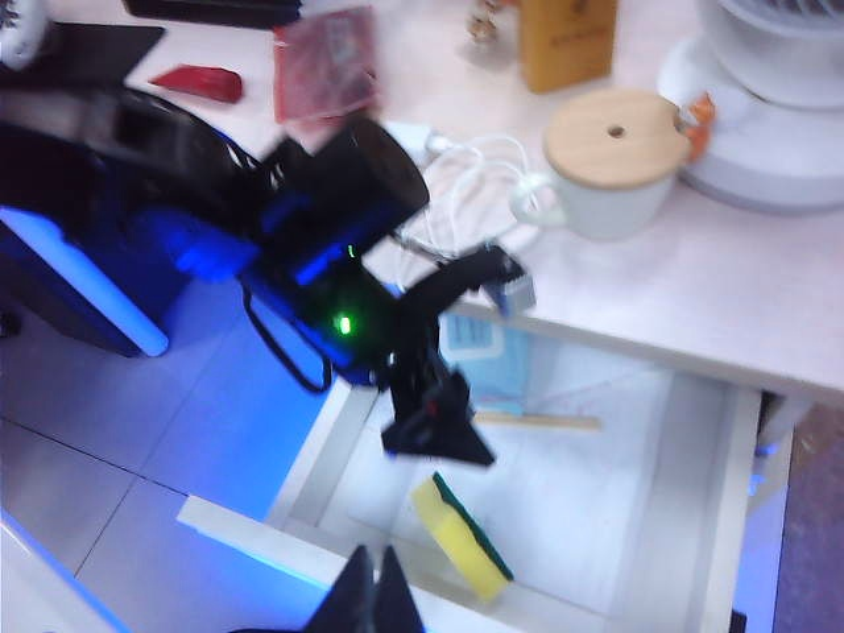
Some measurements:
In the real world, the longest dimension of the sponge is about 11cm.
To fit around the sponge, the fingers should spread 3cm.
Of the two, the drawer and the sponge, the farther is the drawer.
distance from the sponge at pixel (443, 514) to the drawer at pixel (613, 521) is roughly 18cm
